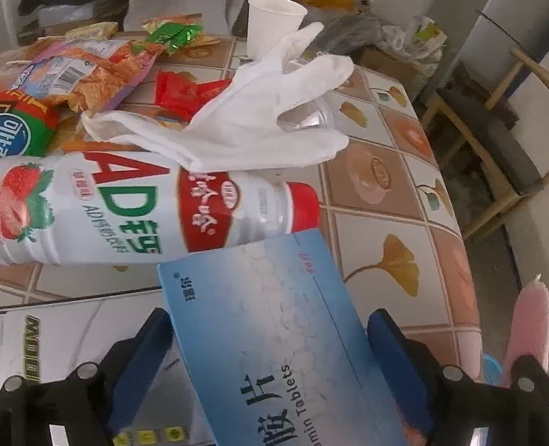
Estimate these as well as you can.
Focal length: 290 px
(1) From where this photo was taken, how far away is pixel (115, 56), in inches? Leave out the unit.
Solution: 9.1
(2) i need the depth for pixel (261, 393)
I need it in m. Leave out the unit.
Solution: 0.080
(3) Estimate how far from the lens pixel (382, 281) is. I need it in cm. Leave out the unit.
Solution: 18.7
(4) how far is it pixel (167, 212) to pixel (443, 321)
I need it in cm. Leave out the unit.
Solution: 19.9
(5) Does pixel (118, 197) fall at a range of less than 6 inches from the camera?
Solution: Yep
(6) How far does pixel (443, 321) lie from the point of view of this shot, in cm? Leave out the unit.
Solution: 17.9
